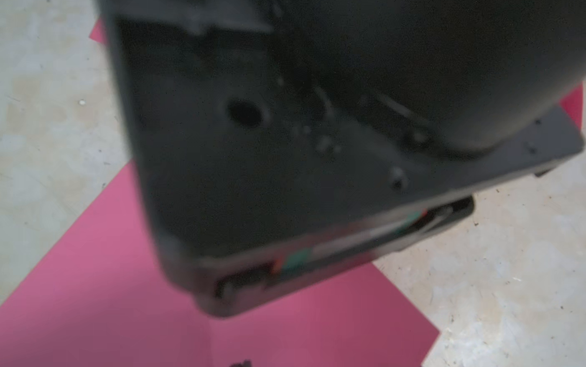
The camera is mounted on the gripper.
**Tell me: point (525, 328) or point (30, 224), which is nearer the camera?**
Point (525, 328)

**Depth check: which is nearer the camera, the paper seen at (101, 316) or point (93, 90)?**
The paper seen at (101, 316)

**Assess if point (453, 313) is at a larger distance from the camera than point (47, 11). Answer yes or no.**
No

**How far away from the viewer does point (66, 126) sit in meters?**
0.177 m

